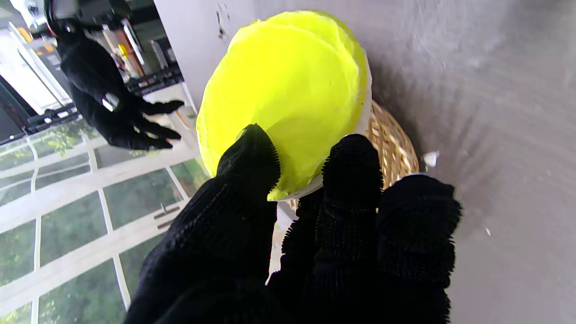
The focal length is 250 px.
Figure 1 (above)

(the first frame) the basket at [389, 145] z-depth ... 23 cm
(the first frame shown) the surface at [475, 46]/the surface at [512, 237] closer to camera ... the surface at [475, 46]
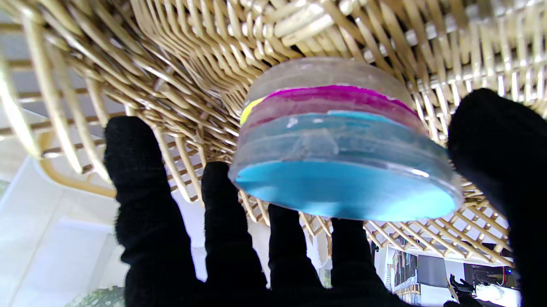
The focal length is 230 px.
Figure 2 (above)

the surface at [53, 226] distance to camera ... 27 cm
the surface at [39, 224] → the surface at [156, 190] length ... 29 cm
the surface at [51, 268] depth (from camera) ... 27 cm
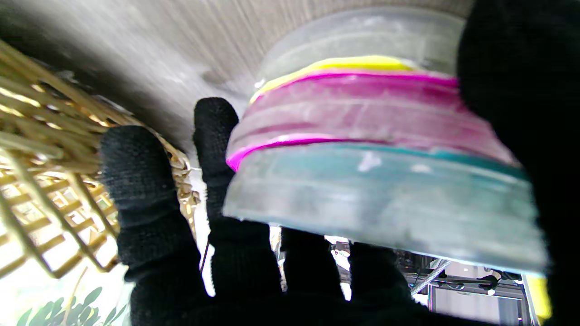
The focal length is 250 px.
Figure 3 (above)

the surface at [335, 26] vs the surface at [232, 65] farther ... the surface at [232, 65]
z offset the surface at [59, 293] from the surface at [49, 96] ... 43 cm
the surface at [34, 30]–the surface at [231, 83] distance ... 7 cm
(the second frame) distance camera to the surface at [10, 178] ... 25 cm
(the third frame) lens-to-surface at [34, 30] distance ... 8 cm
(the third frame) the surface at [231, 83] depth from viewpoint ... 10 cm
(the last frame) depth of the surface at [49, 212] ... 8 cm
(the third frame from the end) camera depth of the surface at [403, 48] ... 20 cm
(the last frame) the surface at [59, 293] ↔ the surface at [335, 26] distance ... 76 cm
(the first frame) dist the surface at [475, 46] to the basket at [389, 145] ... 9 cm
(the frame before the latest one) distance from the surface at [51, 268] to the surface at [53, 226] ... 5 cm
